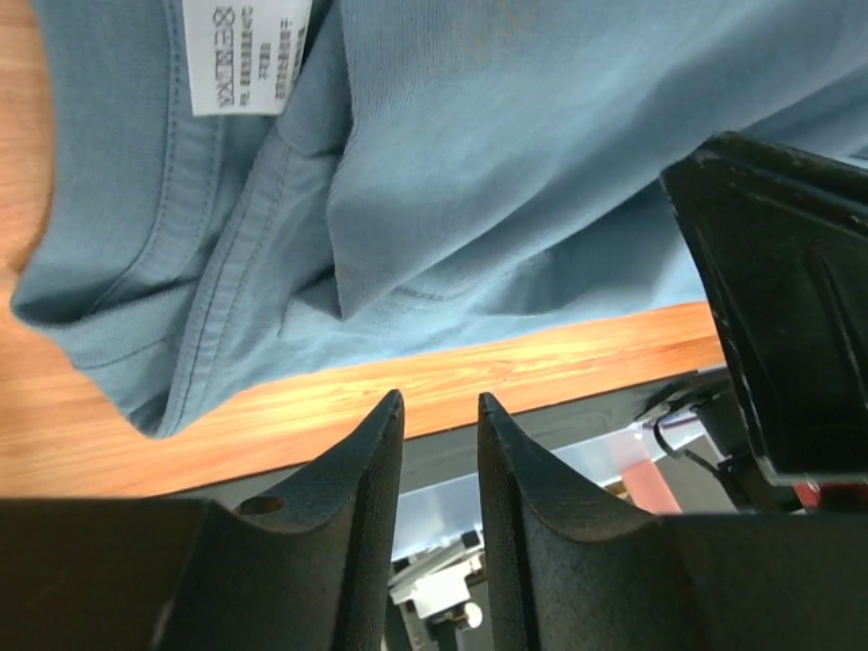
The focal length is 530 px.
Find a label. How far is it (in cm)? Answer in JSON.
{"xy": [246, 46], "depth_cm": 8.5}
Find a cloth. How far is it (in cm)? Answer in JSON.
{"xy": [450, 190], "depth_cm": 13.3}
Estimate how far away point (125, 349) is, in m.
0.142
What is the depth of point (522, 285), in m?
0.203
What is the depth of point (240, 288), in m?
0.135
